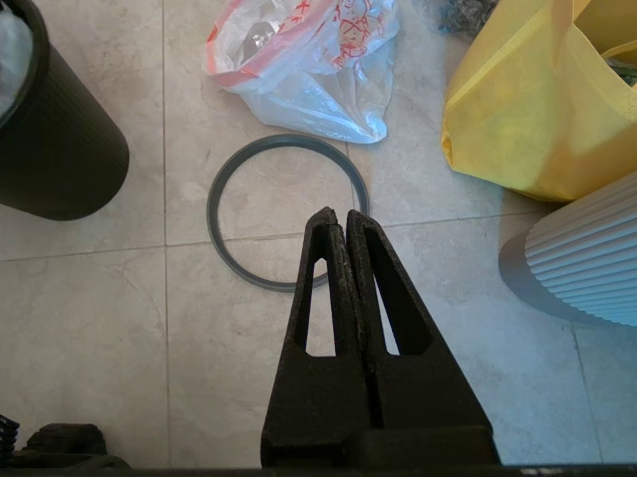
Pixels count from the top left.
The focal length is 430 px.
Is the tiled floor located at <84, 332> further back in the scene than the yellow fabric bag located at <547, 112>?
Yes
Guess how far the surface at <546, 283> is from the lens. [centimeters] Number only.
55.8
Camera distance of the surface at <135, 391>, in centimeters? Number only.
62.2
Range to the surface at <512, 394>, in centimeters? Number only.
62.2
